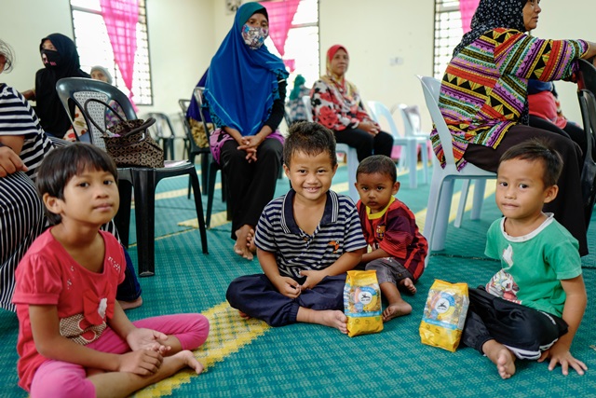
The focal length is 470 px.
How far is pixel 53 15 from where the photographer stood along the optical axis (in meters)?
5.61

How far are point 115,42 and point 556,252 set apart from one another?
21.1ft

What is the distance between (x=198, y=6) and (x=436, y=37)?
12.8 feet

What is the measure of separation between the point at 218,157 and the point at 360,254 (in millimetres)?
1291

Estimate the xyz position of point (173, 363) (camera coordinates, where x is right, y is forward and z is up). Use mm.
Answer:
(-296, 1110, -392)

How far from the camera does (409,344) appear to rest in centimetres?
127

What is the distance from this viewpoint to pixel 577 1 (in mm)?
5457

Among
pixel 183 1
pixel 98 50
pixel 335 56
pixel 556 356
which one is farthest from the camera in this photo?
pixel 183 1

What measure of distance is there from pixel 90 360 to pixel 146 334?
0.55ft

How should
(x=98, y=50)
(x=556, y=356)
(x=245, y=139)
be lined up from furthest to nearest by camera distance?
(x=98, y=50), (x=245, y=139), (x=556, y=356)

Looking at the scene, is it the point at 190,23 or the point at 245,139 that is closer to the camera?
the point at 245,139

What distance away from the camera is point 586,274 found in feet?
5.86

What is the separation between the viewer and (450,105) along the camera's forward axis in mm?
1900

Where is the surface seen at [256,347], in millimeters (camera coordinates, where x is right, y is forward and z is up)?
(-113, 1276, -405)

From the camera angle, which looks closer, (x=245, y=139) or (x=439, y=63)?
(x=245, y=139)

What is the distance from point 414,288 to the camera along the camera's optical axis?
164 cm

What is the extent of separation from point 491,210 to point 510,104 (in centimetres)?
159

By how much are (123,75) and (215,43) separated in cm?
217

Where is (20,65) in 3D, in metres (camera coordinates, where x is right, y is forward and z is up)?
(-3.13, 5.26, 1.50)

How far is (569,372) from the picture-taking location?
110 cm

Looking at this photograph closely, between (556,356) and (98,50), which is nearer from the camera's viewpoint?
(556,356)

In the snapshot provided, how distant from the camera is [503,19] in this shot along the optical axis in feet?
6.05

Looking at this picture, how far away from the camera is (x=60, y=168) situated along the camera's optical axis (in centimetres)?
97
